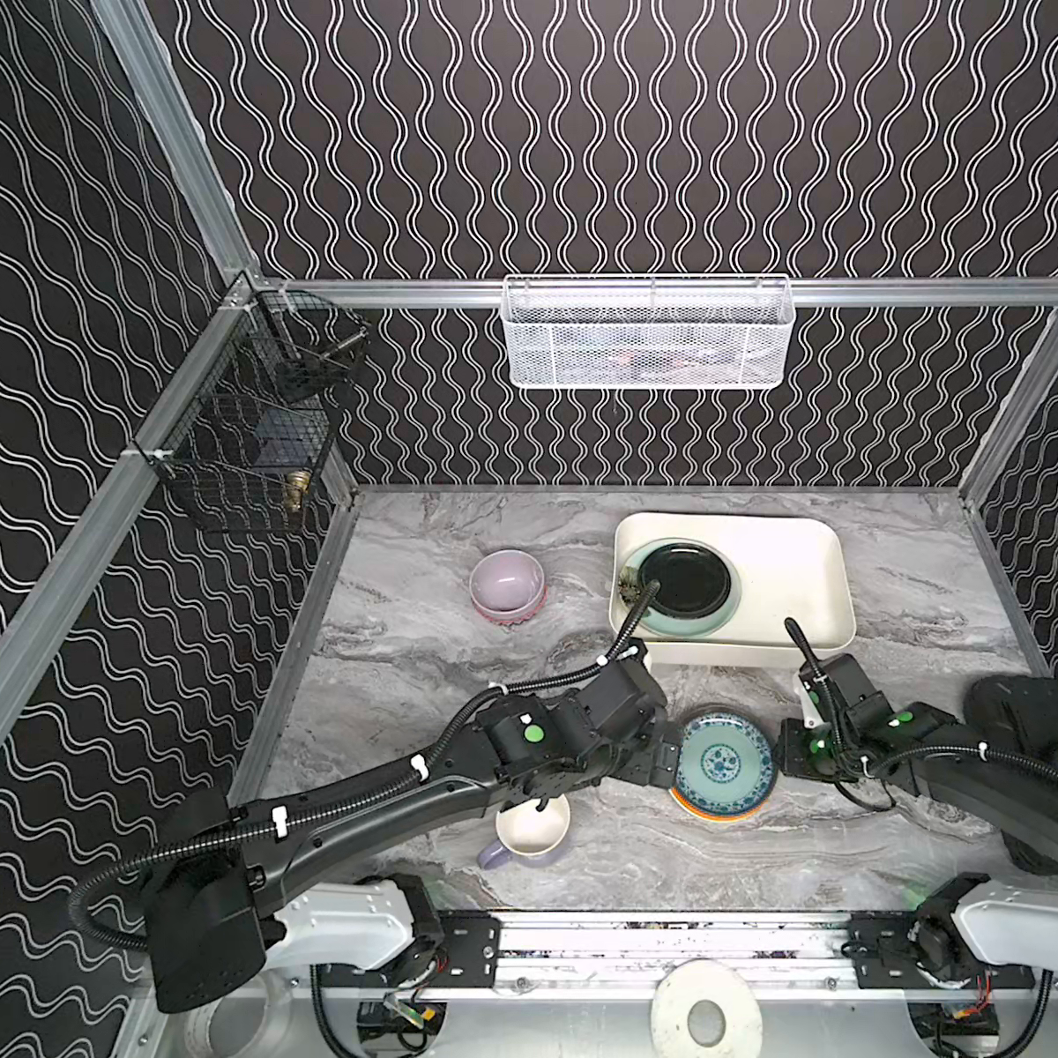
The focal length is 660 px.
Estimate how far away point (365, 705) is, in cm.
95.6
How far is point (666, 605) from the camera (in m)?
1.027
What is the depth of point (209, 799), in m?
0.434
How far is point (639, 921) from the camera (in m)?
0.785
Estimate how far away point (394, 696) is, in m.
0.972
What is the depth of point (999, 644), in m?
1.027
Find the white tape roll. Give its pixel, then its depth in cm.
(719, 983), 73.6 cm
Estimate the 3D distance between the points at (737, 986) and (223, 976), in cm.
53.3
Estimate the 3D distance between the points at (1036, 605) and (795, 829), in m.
0.580
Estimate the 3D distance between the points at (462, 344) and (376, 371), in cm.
15.5
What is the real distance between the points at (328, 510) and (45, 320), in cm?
63.6
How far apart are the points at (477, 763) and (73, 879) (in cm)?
48.6
